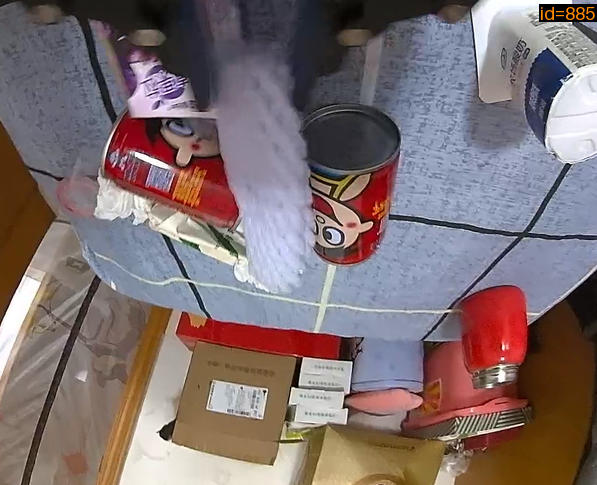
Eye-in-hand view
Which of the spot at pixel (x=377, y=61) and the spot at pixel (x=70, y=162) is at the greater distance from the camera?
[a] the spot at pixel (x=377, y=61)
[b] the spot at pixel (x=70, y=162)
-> b
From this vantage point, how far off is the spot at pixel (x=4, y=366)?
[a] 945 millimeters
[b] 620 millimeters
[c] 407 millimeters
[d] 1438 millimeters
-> a
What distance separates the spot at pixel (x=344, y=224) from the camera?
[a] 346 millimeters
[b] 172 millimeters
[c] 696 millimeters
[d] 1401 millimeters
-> b
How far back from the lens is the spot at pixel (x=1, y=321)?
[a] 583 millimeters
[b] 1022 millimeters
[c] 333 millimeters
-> b
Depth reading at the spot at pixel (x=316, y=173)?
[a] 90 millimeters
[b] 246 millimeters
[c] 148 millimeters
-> c
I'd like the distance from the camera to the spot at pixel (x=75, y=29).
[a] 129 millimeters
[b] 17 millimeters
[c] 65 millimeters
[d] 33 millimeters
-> a
